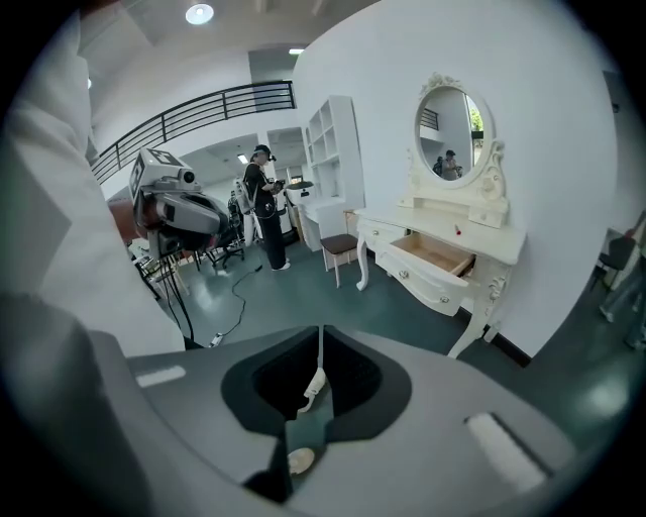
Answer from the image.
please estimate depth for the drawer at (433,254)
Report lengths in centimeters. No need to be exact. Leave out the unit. 67
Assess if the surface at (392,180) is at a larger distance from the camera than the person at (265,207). No
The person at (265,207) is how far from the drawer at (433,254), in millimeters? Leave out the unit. 1644
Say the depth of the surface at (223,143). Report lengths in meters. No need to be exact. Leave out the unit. 2.65
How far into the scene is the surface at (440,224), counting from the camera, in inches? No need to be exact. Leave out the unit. 26
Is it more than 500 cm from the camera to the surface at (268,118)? No
